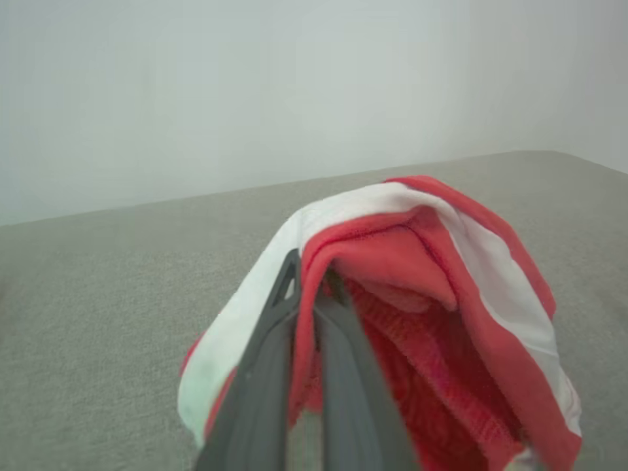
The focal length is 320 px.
Question: So how far away from us is the point at (248, 31) in this picture?
Answer: ~19.5 inches

Question: From the point at (237, 159), how far is the point at (49, 383)?
Answer: ~18.0 inches

Question: Identify the one closer to the camera: the point at (464, 137) or the point at (49, 383).
Answer: The point at (49, 383)

Question: Tell me how far into the scene the point at (112, 403) sits, measured from the camera.
Answer: ~6.7 inches

Question: Does the point at (562, 110) sit beyond the 70 inches mark from the camera? Answer yes or no.
Answer: No

Question: Is the point at (237, 159) or the point at (230, 216) the nearer one?
Answer: The point at (230, 216)

